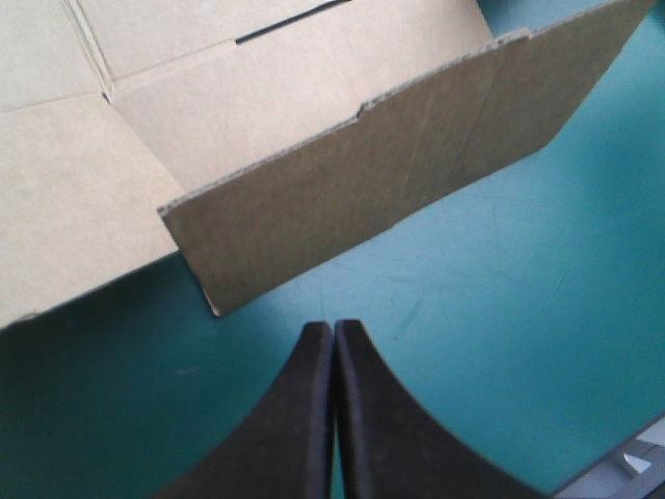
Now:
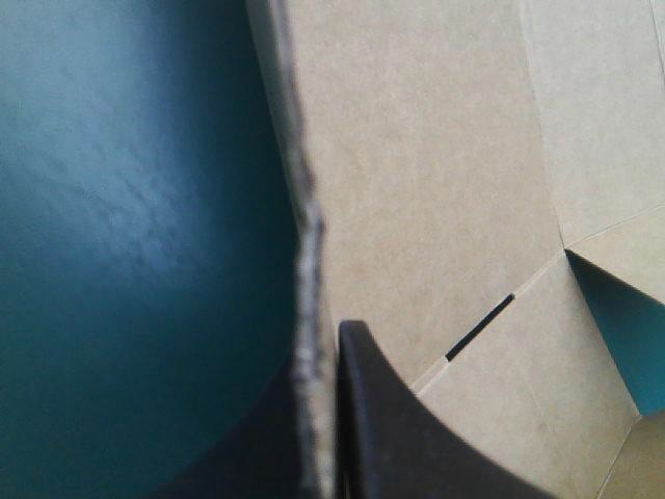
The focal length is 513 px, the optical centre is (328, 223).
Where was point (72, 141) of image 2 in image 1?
out of view
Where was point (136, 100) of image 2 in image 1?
out of view
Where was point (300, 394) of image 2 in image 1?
on the gripper
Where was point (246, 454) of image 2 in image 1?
on the gripper
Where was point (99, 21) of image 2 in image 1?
out of view
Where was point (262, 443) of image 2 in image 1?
on the gripper
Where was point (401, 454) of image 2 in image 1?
on the gripper
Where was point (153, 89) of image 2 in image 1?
out of view
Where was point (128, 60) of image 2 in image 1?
out of view
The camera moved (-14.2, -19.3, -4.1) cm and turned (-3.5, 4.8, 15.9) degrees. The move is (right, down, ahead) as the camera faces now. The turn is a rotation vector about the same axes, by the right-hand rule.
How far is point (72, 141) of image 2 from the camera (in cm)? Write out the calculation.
Match in image 1: out of view, so can't triangulate
Estimated depth: about 22.3 cm
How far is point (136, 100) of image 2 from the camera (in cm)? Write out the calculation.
Match in image 1: out of view, so can't triangulate
Estimated depth: about 23.2 cm
